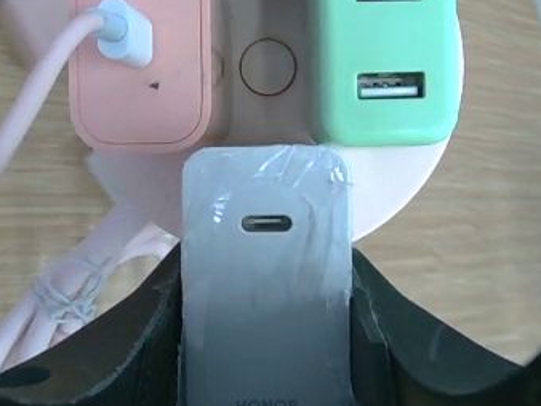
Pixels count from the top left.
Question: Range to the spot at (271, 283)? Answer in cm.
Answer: 10.6 centimeters

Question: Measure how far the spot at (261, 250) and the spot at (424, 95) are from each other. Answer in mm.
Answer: 39 millimeters

